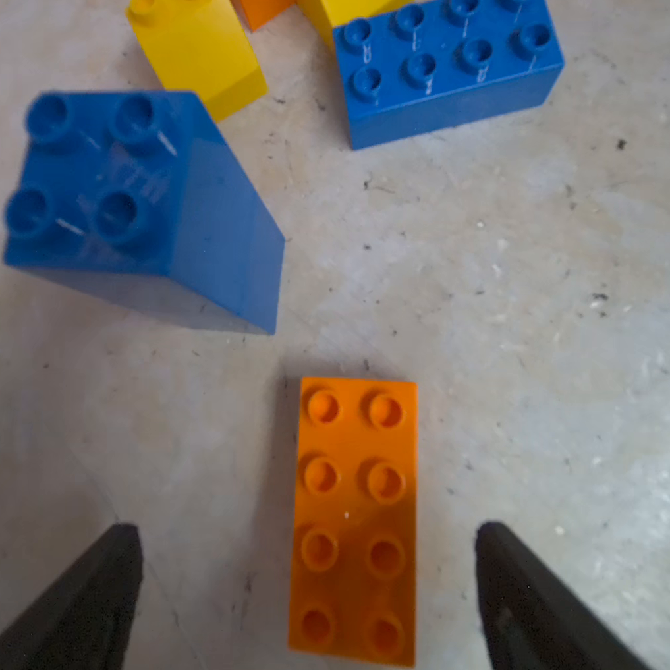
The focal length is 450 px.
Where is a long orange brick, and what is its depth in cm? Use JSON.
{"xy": [354, 521], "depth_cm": 11.5}
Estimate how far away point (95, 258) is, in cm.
7.5
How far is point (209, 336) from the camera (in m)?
0.149
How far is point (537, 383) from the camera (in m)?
0.131
